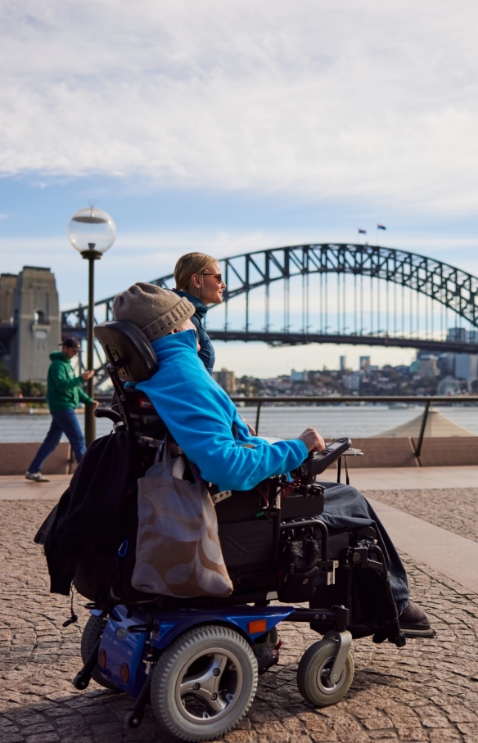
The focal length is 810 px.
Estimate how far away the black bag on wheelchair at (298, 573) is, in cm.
245.3
